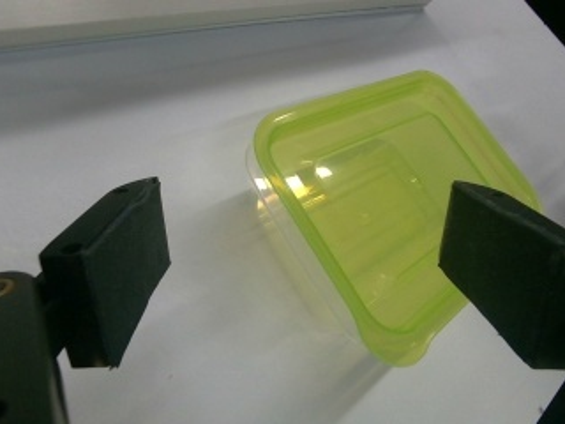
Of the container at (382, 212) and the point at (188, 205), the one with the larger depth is the container at (382, 212).
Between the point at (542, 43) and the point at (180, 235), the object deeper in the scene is the point at (542, 43).
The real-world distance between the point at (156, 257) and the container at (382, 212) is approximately 6.3 inches.
